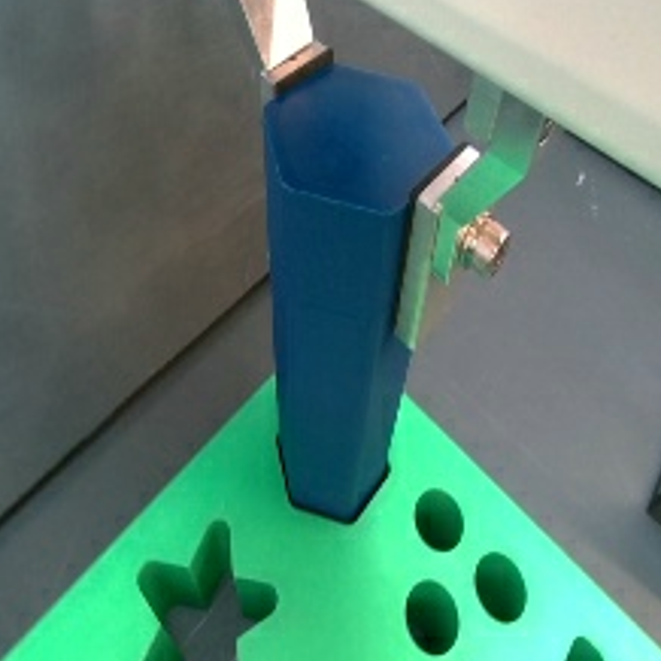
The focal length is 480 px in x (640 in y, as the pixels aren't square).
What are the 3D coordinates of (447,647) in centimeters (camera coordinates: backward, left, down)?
(-18.0, -4.5, 9.2)

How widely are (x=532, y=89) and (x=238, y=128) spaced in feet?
0.900

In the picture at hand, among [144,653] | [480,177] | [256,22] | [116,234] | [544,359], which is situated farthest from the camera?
[544,359]

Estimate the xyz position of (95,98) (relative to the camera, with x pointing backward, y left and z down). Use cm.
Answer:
(-26.5, 13.1, -9.7)

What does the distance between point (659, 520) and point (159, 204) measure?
1.061 feet

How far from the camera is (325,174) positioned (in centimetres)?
11.2

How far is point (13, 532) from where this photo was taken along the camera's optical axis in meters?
0.244

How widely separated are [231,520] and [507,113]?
14.5cm

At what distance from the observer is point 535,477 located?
279 millimetres

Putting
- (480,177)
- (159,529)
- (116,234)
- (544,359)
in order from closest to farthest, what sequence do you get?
(480,177), (159,529), (116,234), (544,359)

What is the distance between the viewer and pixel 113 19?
0.880 feet

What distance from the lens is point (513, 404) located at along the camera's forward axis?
0.992 ft

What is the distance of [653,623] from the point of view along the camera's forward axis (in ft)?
0.796

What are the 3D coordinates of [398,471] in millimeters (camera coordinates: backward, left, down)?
(-200, -29, 45)

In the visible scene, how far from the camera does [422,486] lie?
0.646 feet

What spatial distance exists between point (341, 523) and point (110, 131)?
0.210 meters

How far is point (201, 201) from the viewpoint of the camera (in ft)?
1.005

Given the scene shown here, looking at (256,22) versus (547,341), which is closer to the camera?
(256,22)

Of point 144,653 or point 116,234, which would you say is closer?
point 144,653

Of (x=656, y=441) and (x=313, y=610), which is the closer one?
(x=313, y=610)

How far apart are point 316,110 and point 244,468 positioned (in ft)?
0.378

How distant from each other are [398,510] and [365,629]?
0.038 m

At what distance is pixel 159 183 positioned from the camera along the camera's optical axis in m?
0.288
